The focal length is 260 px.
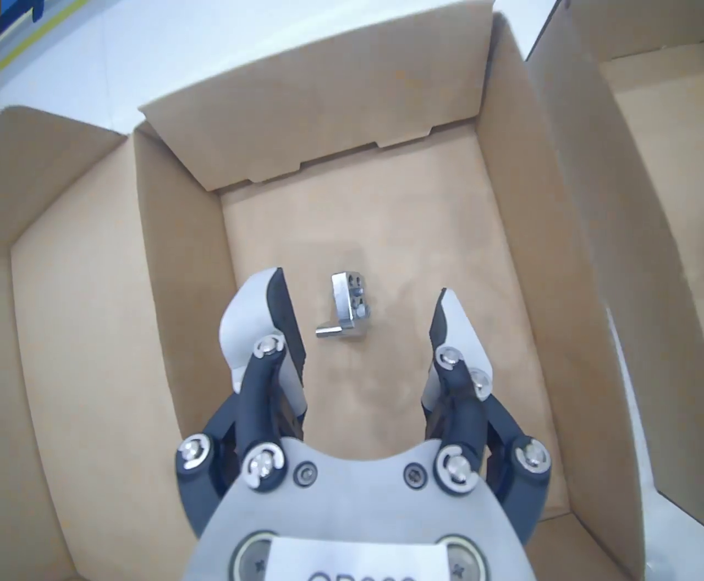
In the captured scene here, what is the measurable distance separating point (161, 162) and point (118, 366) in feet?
0.377

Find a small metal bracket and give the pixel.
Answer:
(348, 307)

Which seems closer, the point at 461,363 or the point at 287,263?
the point at 461,363

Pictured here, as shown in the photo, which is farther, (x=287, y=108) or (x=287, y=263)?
(x=287, y=263)

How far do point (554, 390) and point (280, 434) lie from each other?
6.71 inches

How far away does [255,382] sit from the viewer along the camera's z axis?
80mm

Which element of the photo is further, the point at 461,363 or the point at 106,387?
the point at 106,387

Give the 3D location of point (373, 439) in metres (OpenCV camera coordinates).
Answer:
(0.018, 0.098, 0.174)

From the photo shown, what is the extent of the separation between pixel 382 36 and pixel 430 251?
0.115 metres

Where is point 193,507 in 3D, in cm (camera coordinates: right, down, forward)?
(-3.8, 5.3, 6.1)

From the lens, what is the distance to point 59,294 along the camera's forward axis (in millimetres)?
145

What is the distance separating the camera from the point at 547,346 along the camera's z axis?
6.13 inches

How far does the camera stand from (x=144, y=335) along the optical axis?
0.128 metres

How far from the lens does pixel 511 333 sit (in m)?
0.165

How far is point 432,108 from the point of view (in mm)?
150

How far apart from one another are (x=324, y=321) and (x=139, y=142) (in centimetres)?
14.7

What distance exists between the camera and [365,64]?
12.4cm

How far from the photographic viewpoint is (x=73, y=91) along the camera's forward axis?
0.243 m
